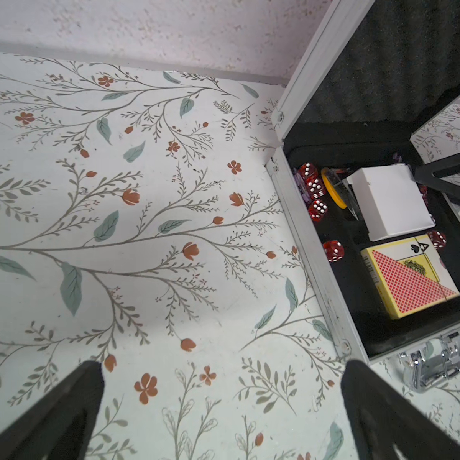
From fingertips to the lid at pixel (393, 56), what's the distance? 276 millimetres
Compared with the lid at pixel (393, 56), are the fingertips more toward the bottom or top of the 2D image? bottom
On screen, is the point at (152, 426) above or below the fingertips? below
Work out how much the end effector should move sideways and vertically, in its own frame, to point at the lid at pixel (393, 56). right by 147 millimetres / up by 112 millimetres
